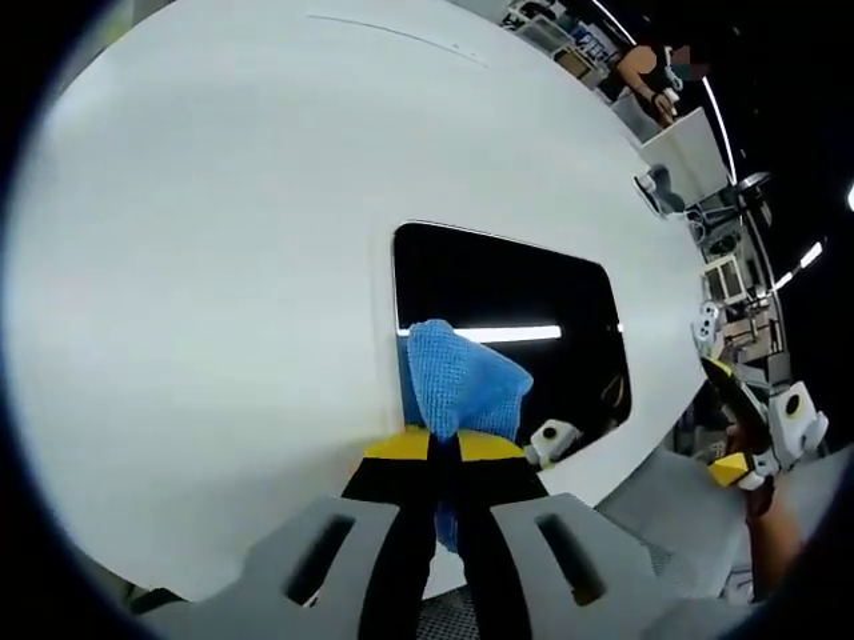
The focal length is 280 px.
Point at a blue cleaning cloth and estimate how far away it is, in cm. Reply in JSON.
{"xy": [458, 383], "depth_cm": 11.9}
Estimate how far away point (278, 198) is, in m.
0.13
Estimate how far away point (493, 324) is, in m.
0.17
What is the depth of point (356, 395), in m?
0.13
